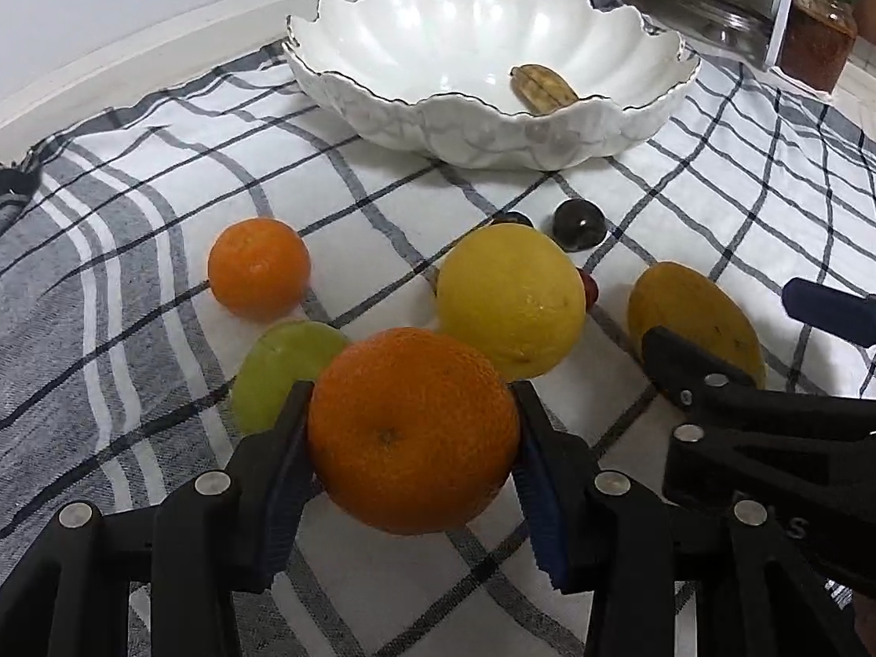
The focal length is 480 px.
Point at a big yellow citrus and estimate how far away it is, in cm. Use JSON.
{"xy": [512, 300], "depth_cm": 15.3}
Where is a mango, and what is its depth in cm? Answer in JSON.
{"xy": [692, 322], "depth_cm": 15.9}
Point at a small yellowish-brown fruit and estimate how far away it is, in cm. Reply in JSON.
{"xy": [543, 88], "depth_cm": 29.7}
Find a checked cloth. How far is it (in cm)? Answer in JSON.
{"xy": [143, 443], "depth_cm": 16.2}
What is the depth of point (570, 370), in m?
0.187
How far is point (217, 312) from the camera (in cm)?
21.1
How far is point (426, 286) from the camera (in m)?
0.221
